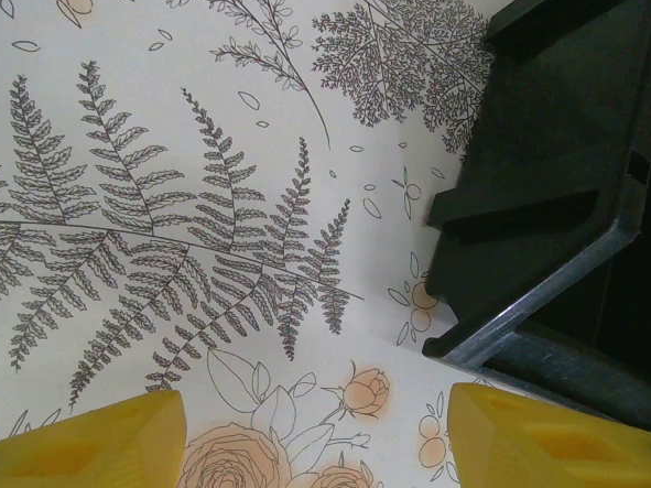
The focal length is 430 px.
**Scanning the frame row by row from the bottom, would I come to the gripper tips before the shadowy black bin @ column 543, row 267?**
Yep.

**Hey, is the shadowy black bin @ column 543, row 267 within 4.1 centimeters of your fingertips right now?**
Nope.

